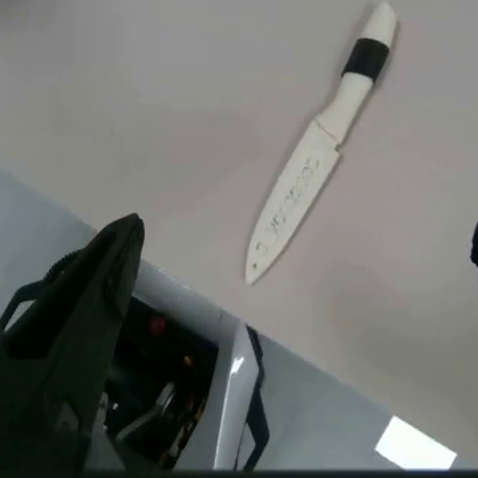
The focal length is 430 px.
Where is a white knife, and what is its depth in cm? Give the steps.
Pixel: (304, 174)
Opposite edges: (302, 134), (339, 155)
Size in pixels = √((339 - 302)² + (155 - 134)²) = 43 px
Real size ≈ 3.0 cm
Depth = focal length × real size / size in pixels = 430 × 3.0 / 43 = 30.0 cm
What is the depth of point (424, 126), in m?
0.30
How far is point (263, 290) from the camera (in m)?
0.31
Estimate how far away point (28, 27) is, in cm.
31.9
